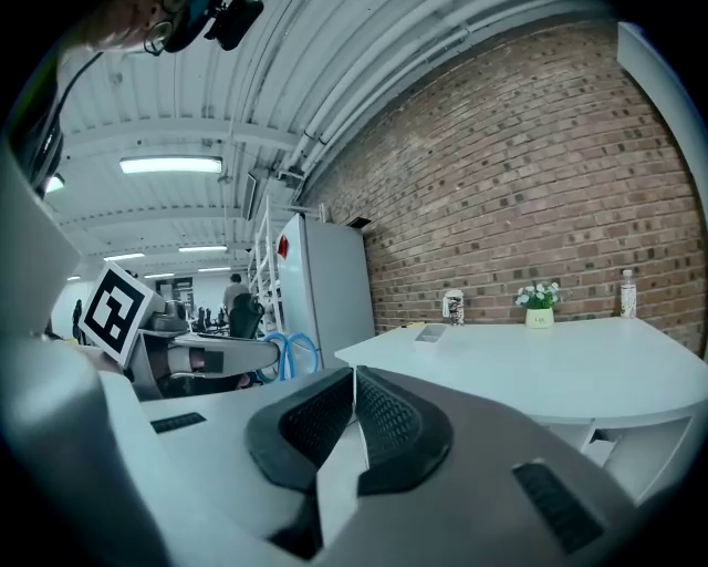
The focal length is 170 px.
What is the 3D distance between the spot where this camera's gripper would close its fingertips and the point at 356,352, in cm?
61.2

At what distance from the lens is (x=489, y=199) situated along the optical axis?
64.7cm

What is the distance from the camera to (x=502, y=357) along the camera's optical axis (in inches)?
14.81

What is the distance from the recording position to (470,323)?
779 millimetres

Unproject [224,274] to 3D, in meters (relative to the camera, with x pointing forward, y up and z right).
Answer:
(4.189, 0.283, -3.876)

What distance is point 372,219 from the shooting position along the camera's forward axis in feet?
4.198

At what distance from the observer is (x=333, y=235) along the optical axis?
1.111 meters

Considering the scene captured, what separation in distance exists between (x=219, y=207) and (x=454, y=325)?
3883mm

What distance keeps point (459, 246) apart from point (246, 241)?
483.7 centimetres

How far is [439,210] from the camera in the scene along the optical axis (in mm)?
862

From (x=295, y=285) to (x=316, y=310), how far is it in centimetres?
21.9

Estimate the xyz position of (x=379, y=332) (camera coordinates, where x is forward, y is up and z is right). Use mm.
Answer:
(1308, -396, 197)

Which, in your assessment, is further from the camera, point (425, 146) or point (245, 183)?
point (245, 183)

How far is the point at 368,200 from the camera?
1.285 metres

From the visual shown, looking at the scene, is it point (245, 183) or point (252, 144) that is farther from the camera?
point (245, 183)

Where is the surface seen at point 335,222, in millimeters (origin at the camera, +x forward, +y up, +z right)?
(1667, 639, -205)

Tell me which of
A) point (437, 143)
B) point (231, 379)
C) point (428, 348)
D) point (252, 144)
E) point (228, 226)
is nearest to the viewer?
point (231, 379)

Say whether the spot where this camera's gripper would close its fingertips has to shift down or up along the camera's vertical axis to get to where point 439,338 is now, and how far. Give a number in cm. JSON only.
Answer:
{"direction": "down", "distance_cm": 12.6}

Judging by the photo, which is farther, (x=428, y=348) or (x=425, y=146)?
(x=425, y=146)

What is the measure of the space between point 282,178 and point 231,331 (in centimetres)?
190.0

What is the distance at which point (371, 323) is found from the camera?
4.095ft

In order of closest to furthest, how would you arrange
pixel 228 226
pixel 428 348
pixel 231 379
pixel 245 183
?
pixel 231 379
pixel 428 348
pixel 245 183
pixel 228 226

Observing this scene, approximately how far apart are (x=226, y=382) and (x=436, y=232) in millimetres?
1055

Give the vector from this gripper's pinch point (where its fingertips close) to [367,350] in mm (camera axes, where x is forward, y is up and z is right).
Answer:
(576, -232, 59)

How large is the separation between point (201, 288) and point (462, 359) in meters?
5.764

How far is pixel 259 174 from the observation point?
1.798m

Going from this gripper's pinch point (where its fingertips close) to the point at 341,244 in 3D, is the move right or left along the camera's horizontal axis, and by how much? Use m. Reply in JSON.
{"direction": "left", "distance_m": 0.092}
